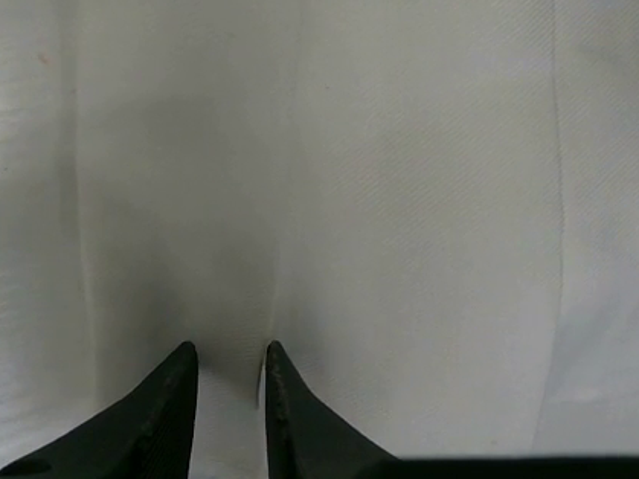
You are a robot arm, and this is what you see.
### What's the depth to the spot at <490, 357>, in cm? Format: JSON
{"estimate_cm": 18.5}

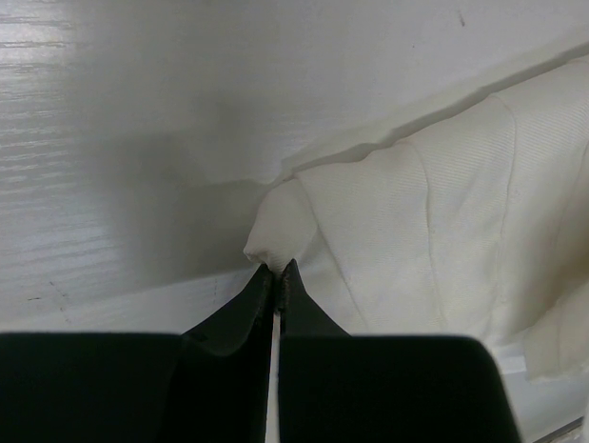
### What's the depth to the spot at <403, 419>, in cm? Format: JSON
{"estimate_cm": 2.9}

